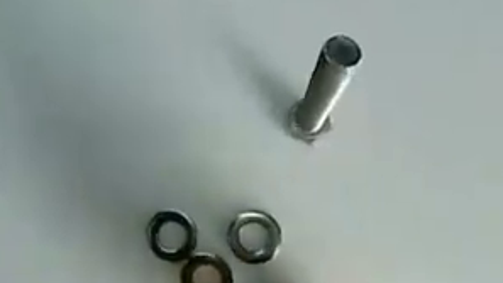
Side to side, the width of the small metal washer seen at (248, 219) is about 1.9 cm.
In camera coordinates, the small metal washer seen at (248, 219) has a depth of 12.7 cm.
